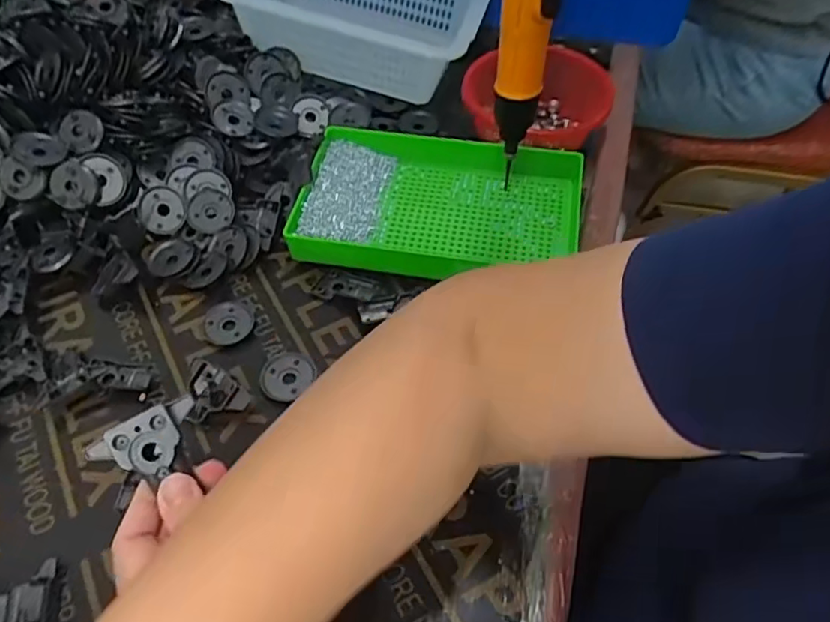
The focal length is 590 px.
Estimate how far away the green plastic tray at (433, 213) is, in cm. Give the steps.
Edge pixels: (299, 194), (579, 224)
Real size ≈ 25.3 cm
Apparent size = √((579 − 299)² + (224 − 194)²) = 282 px
Distance = focal length × real size ÷ apparent size = 590 × 25.3 ÷ 282 = 52.9 cm
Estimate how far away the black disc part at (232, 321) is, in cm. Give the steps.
Edge pixels: (202, 324), (254, 324)
Real size ≈ 4.4 cm
Apparent size = 254 − 202 = 52 px
Distance = focal length × real size ÷ apparent size = 590 × 4.4 ÷ 52 = 49.9 cm
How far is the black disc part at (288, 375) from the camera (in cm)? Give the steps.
Edge pixels: (259, 376), (317, 376)
Real size ≈ 4.6 cm
Apparent size = 317 − 259 = 58 px
Distance = focal length × real size ÷ apparent size = 590 × 4.6 ÷ 58 = 46.8 cm
